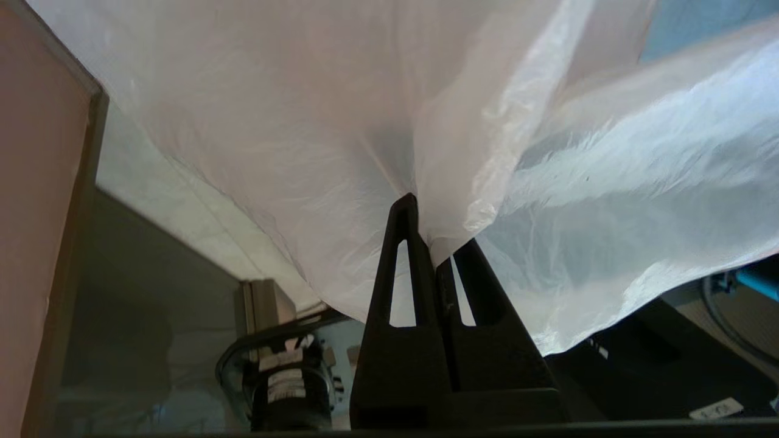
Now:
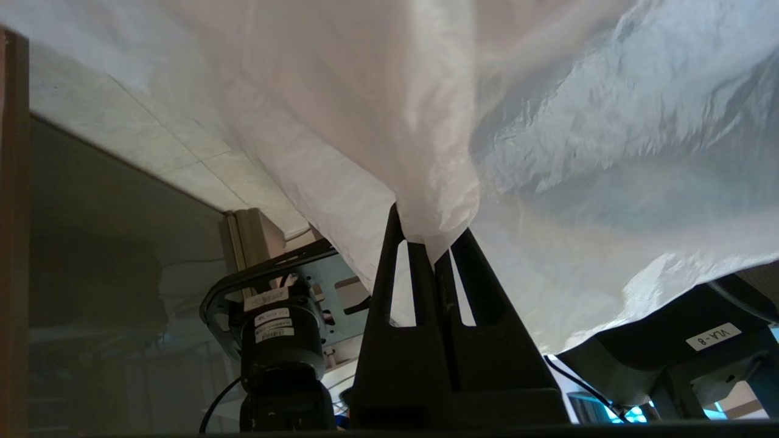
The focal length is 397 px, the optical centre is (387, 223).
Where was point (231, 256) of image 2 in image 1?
[242, 325]
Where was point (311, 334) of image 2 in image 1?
[321, 397]
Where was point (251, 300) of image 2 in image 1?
[266, 360]
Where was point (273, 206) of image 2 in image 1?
[287, 278]
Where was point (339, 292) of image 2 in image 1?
[351, 358]
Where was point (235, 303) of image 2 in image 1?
[250, 363]
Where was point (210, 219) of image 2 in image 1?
[227, 288]
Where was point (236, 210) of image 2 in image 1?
[252, 279]
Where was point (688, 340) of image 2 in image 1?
[692, 415]
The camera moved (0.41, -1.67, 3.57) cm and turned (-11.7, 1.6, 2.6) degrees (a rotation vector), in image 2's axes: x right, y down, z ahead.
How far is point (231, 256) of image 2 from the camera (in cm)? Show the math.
Same point in image 1: (242, 325)
Lens distortion: small
Corrected for the turn = (242, 325) rotated by (11.7, -1.6, -2.6) degrees = (237, 249)
Shift in y = 249 - 256 = -7 px, too small to triangulate
Estimated depth ~ 105.9 cm
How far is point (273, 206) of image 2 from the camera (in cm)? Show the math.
Same point in image 1: (287, 278)
Lens distortion: small
Corrected for the turn = (287, 278) rotated by (11.7, -1.6, -2.6) degrees = (277, 201)
Shift in y = 201 - 206 = -5 px, too small to triangulate
Estimated depth ~ 116.7 cm
